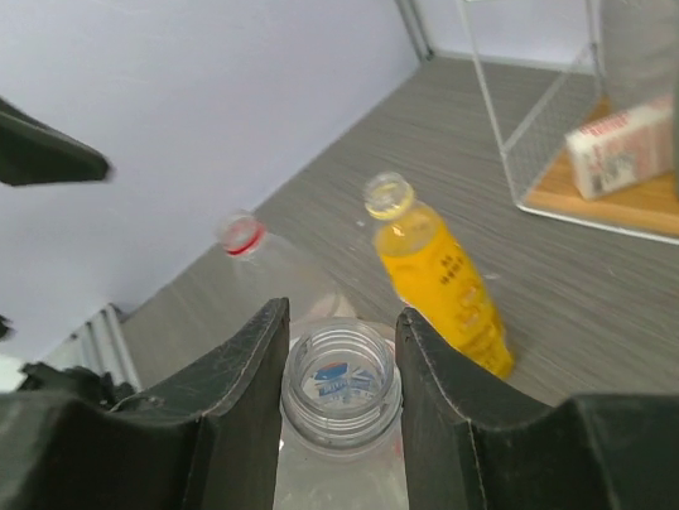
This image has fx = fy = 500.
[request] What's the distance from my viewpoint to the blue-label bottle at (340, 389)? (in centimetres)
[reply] That's 13.0 cm.
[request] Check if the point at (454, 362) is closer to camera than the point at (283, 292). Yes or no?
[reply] Yes.
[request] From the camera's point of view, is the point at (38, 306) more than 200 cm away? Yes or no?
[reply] No.
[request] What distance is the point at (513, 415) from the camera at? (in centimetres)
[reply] Approximately 6.9 cm.
